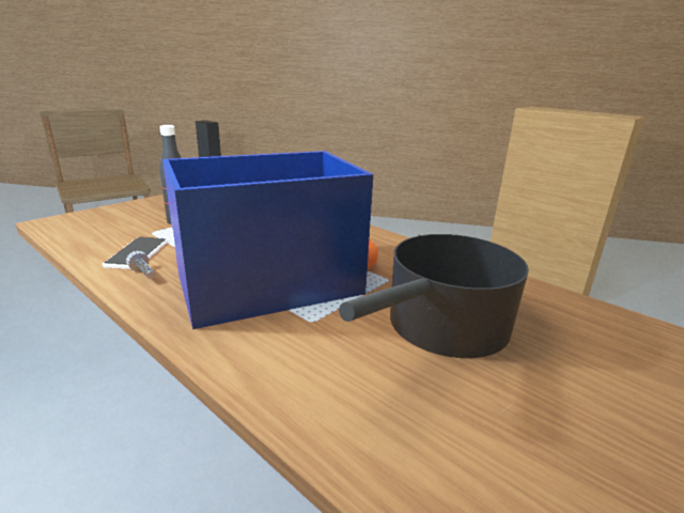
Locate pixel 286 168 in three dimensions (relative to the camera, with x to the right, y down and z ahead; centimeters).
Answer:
(-10.5, -16.9, 82.5)

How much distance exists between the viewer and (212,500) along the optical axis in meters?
1.234

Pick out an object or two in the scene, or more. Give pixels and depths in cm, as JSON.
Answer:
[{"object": "phone", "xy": [135, 245], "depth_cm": 92.3}, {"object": "pot", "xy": [447, 307], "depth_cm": 58.9}]

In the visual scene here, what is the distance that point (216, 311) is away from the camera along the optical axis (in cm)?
66.6

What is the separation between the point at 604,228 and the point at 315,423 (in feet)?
6.765

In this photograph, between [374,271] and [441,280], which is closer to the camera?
[441,280]

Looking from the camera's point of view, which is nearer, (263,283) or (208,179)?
(263,283)

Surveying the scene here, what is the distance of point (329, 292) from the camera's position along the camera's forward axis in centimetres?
74.3

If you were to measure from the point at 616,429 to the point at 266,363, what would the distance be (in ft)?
1.440

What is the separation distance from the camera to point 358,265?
2.451 ft

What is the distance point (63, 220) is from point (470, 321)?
1001mm

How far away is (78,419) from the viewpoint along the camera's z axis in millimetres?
1489

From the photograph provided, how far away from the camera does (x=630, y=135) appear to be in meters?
1.858

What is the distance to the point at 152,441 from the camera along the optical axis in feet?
4.637

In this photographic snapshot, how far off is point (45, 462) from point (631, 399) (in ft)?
5.149

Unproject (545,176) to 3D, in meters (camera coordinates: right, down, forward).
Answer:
(1.010, -0.395, 2.137)

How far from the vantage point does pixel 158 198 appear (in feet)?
4.120
